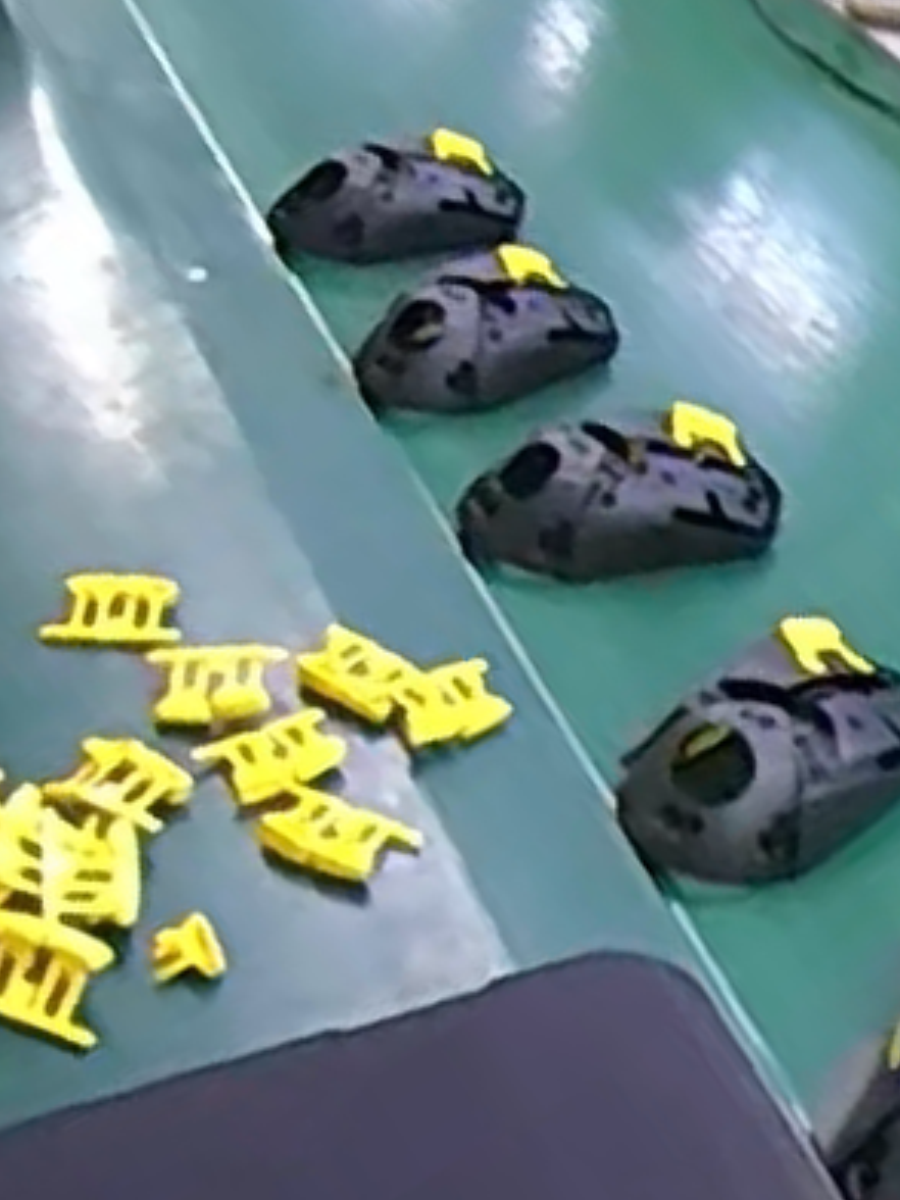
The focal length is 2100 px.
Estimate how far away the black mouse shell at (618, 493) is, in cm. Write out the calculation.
Opposite edges: (456, 535), (779, 487)
Real size ~ 12.0 cm
Size in pixels = sqrt((779 - 456)**2 + (535 - 487)**2) = 327 px
Distance from the camera = focal length * real size / size in pixels = 2100 * 12.0 / 327 = 77.1 cm
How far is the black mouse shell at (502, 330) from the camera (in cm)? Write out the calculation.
Opposite edges: (361, 396), (606, 301)
Real size ~ 10.8 cm
Size in pixels = sqrt((606 - 361)**2 + (396 - 301)**2) = 263 px
Distance from the camera = focal length * real size / size in pixels = 2100 * 10.8 / 263 = 86.2 cm
